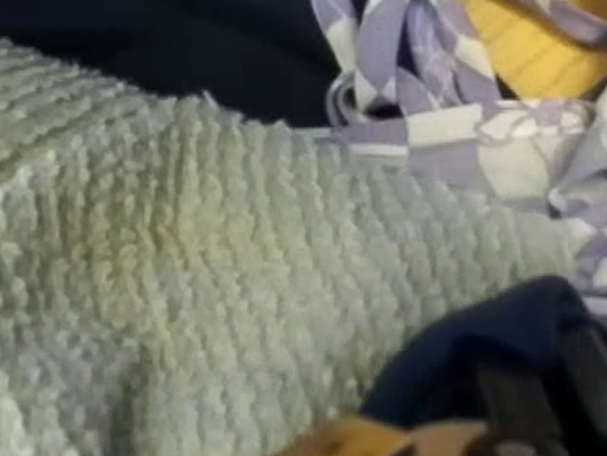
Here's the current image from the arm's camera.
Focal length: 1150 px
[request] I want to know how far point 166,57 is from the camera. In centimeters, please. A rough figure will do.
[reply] Roughly 25 centimeters from the viewpoint.
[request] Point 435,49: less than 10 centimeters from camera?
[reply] no
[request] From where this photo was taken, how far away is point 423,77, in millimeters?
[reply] It's roughly 233 millimeters from the lens.
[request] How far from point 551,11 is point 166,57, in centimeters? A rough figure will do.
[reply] Straight line: 8 centimeters.
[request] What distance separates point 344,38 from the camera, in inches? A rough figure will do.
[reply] Its depth is about 9 inches.
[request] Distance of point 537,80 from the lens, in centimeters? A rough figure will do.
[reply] Maybe 25 centimeters.
